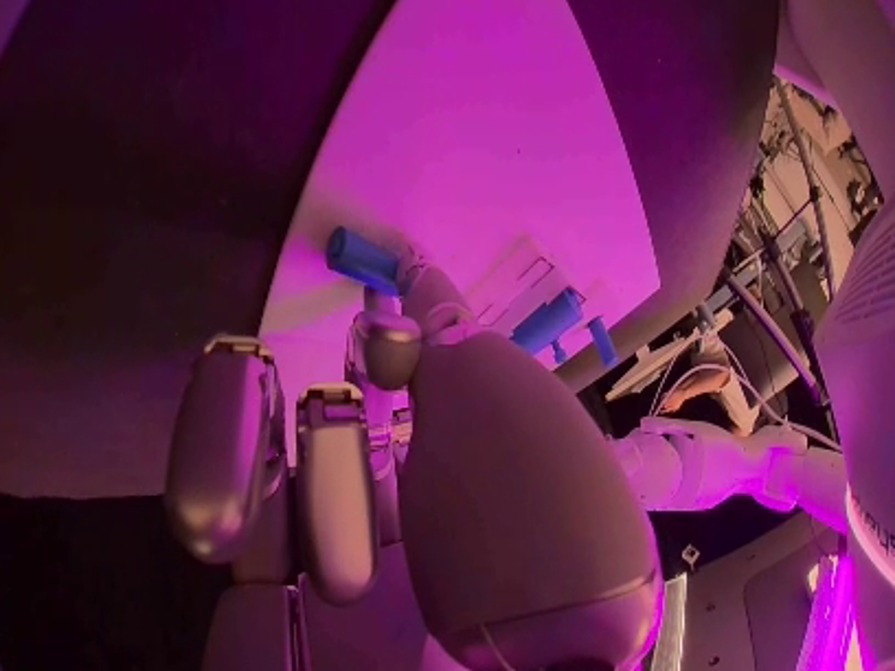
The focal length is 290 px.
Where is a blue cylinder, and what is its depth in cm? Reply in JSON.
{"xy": [352, 255], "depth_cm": 10.5}
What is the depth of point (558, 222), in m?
0.150
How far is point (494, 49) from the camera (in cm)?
7.1
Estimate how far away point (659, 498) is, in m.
0.335
